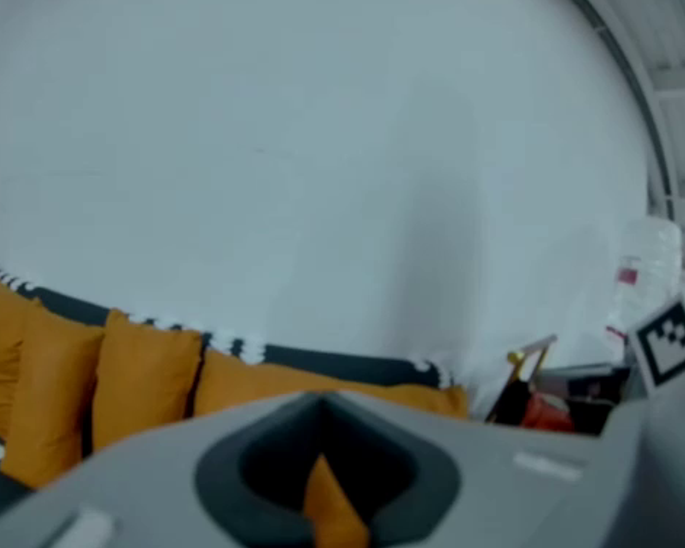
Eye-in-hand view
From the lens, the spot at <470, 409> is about 0.65m away.
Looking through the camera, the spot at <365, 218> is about 0.42m away.
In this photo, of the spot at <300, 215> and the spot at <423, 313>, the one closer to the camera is the spot at <300, 215>.
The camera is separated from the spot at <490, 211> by 0.50m.
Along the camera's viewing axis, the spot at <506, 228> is 0.52m out.
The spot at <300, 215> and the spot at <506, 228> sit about 0.54m from each other.
